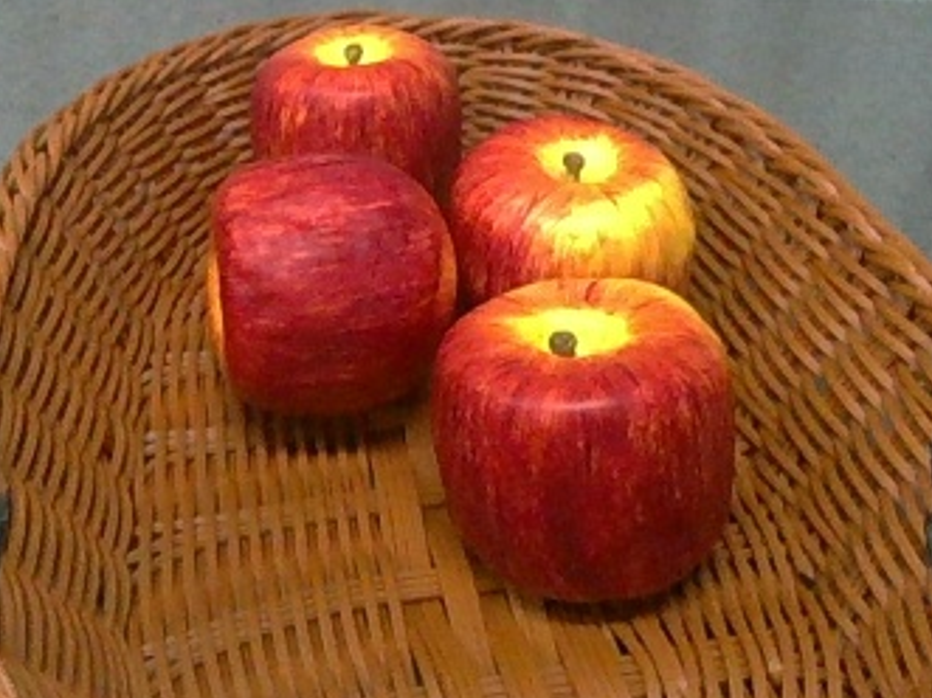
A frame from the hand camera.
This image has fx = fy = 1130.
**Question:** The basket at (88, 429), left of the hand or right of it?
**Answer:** left

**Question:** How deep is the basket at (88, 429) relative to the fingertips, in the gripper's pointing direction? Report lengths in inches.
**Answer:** about 5.4 inches

